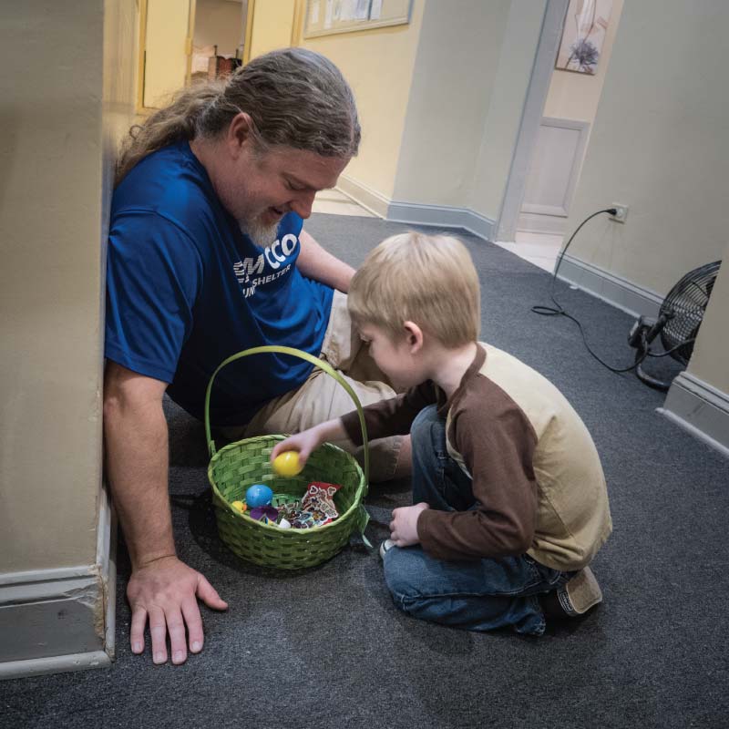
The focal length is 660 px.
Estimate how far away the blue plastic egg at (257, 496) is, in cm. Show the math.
Opposite edges: (245, 496), (273, 496)
Actual size ≈ 4.9 cm
Size in the image = 273 − 245 = 28 px
Depth = focal length × actual size ÷ size in the image = 660 × 4.9 ÷ 28 = 115.5 cm
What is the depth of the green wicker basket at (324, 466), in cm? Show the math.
Opposite edges: (286, 347), (286, 572)
Actual size ≈ 38.7 cm
Size in the image = 572 − 347 = 225 px
Depth = focal length × actual size ÷ size in the image = 660 × 38.7 ÷ 225 = 113.5 cm
